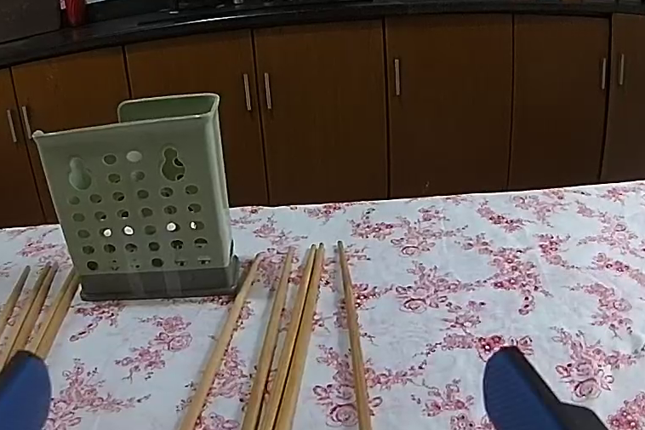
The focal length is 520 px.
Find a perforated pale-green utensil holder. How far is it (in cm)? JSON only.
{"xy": [136, 187], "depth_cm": 35.7}
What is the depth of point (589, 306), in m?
0.327
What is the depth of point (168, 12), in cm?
162.0
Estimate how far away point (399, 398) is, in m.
0.279
